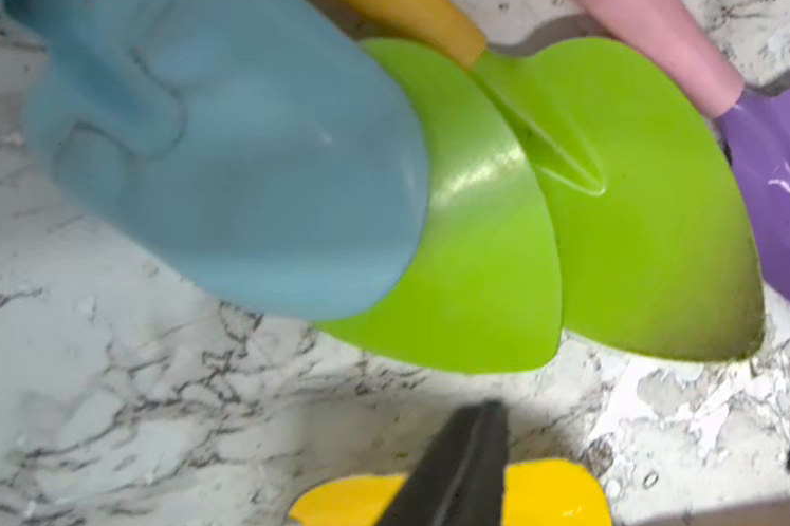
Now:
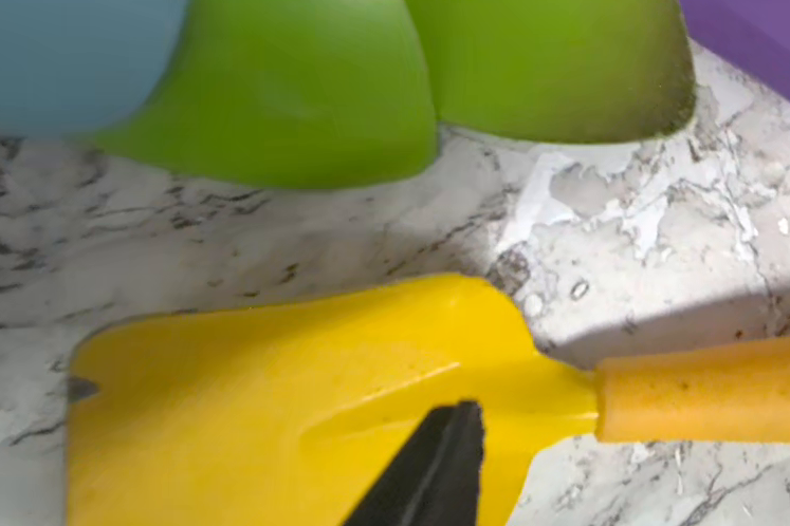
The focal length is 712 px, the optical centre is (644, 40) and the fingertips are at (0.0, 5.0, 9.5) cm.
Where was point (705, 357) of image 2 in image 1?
out of view
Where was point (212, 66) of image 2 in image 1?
[417, 281]
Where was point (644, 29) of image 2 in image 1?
[729, 272]
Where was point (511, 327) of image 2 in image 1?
[597, 510]
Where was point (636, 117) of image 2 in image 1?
[715, 343]
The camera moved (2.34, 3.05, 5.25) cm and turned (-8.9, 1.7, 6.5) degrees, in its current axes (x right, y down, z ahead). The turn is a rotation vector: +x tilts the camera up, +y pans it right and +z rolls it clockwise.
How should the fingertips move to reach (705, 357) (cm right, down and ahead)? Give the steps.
Match in image 1: out of view, so can't triangulate
Estimated depth: about 17.0 cm
Right of the camera: about 1.5 cm
Down from the camera: about 7.1 cm
Offset = (right, down, depth) - fingertips = (1.5, 7.1, 17.0) - (0.0, 5.0, 9.5) = (1.5, 2.1, 7.5) cm
Between the fingers? no
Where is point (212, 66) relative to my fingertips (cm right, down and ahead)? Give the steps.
Match in image 1: (417, 281)
Lens distortion: small
Without the rotation = (417, 281) rotated by (8.9, -1.7, -6.5) degrees = (425, 189)
Shift in x = 425 - 212 = 213 px
Pixels from centre = 425 - 644 = -219 px
Depth = (focal length * move right - pixels from centre * move ahead) / shift = (712 * 2.34 - (-219) * 5.25) / 213 = (1666.08 - (-1149.75)) / 213 = 2815.83 / 213 = 13.2 cm
Right of the camera = (x - centre x) * depth / focal length = (212 - 644) * 13.2 / 712 = -8.0 cm
Down from the camera = (y - centre y) * depth / focal length = (66 - 40) * 13.2 / 712 = 0.5 cm
Offset = (right, down, depth) - fingertips = (-8.0, 0.5, 13.2) - (0.0, 5.0, 9.5) = (-8.0, -4.5, 3.7) cm
Between the fingers? no
